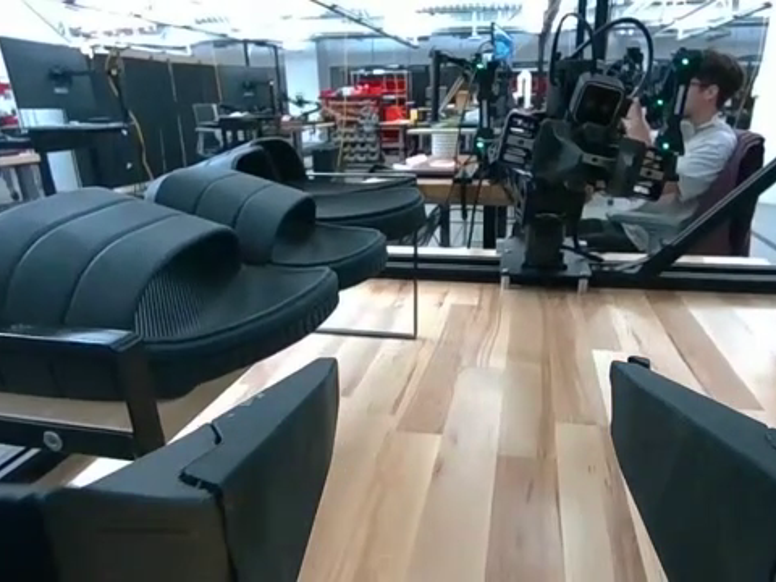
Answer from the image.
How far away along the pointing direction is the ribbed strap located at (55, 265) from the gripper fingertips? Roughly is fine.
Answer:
around 0.09 meters
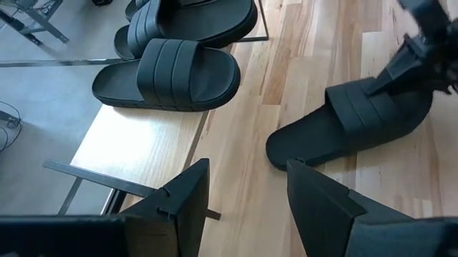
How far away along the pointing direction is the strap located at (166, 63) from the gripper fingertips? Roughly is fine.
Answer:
around 0.21 meters
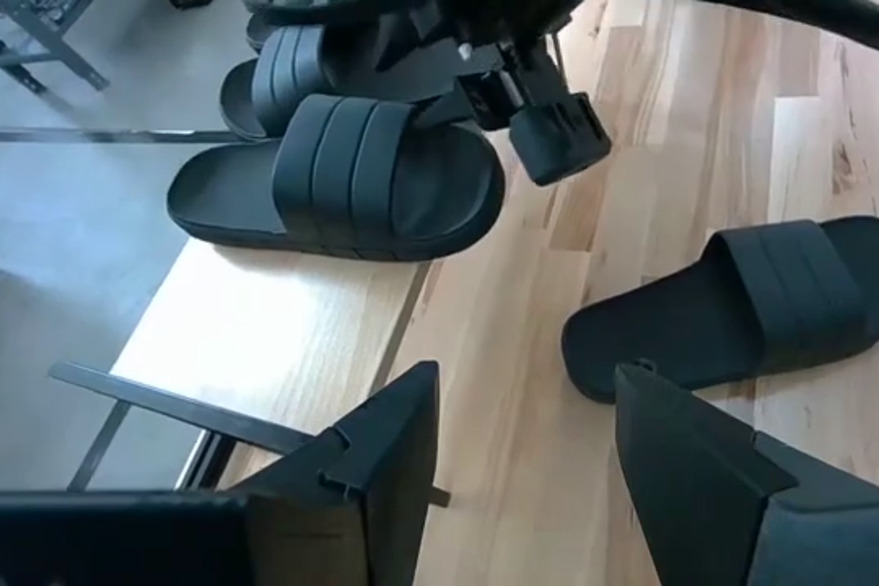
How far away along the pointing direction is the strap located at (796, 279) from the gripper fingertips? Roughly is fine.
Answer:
around 0.22 meters
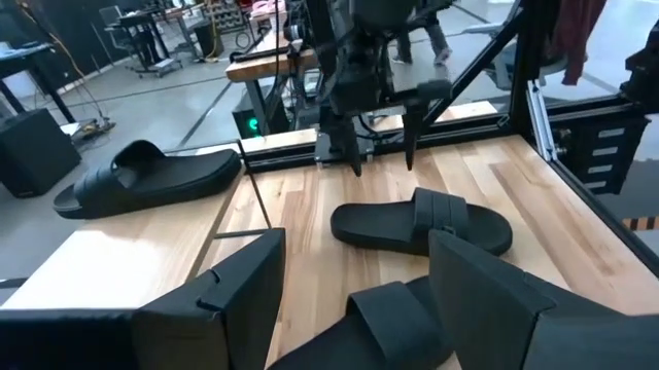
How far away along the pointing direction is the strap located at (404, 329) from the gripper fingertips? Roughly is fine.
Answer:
around 0.17 meters
